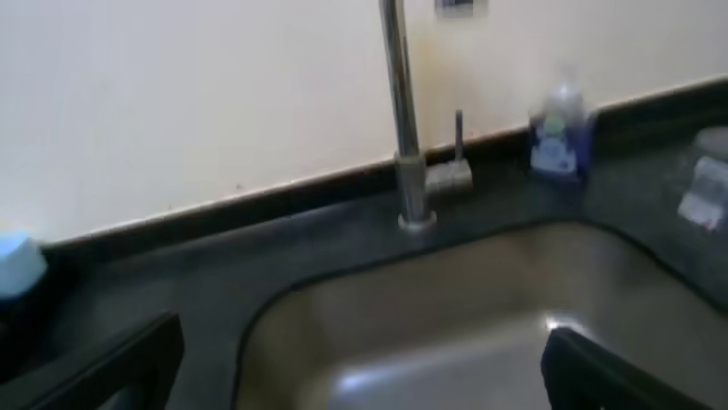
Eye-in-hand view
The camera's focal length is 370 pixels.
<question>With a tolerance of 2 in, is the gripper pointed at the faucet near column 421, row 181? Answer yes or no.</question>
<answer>no</answer>
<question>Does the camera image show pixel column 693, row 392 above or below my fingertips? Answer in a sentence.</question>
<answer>In the camera image, pixel column 693, row 392 is below the fingertips.</answer>
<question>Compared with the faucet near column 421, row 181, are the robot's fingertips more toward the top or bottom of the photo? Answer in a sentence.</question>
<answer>The robot's fingertips are closer to the bottom edge than the faucet near column 421, row 181.</answer>
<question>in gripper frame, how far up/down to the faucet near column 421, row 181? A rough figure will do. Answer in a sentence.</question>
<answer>The up/down move of the end effector in its own frame that lines it up with the faucet near column 421, row 181 is 11 cm down.</answer>
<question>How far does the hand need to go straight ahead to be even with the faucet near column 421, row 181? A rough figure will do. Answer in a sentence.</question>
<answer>The forward offset of the faucet near column 421, row 181 from the gripper's fingertips along the approach axis is 35 cm.</answer>
